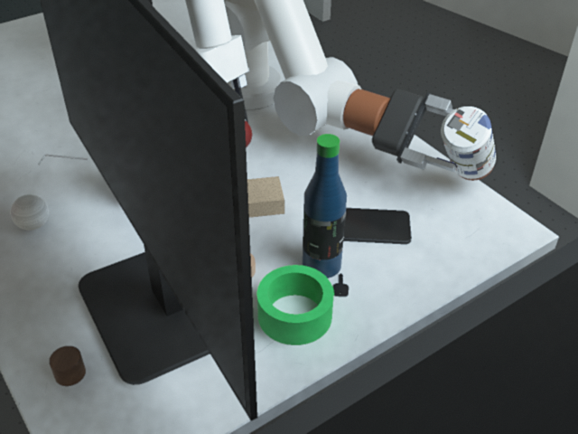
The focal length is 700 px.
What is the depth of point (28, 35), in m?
1.605
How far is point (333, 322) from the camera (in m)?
0.986
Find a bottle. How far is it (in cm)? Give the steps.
Pixel: (324, 211)
Edge pixels: (303, 205), (345, 206)
Span in pixels = √((345 − 303)² + (206 − 205)²) = 42 px
Actual span ≈ 5.7 cm
Distance from the camera = focal length × actual span ÷ span in pixels = 700 × 5.7 ÷ 42 = 95.0 cm
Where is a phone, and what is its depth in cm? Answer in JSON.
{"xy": [377, 226], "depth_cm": 112.2}
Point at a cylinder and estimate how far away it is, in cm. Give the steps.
Pixel: (67, 365)
Edge pixels: (61, 348), (73, 384)
Span in pixels = √((73 − 61)² + (384 − 348)²) = 38 px
Actual span ≈ 5.0 cm
Distance from the camera = focal length × actual span ÷ span in pixels = 700 × 5.0 ÷ 38 = 92.1 cm
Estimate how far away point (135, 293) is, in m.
1.011
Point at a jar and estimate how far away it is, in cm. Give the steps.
Pixel: (469, 142)
Edge pixels: (446, 149), (492, 138)
Span in pixels = √((492 − 446)² + (149 − 138)²) = 47 px
Actual span ≈ 6.7 cm
Distance from the camera = focal length × actual span ÷ span in pixels = 700 × 6.7 ÷ 47 = 99.8 cm
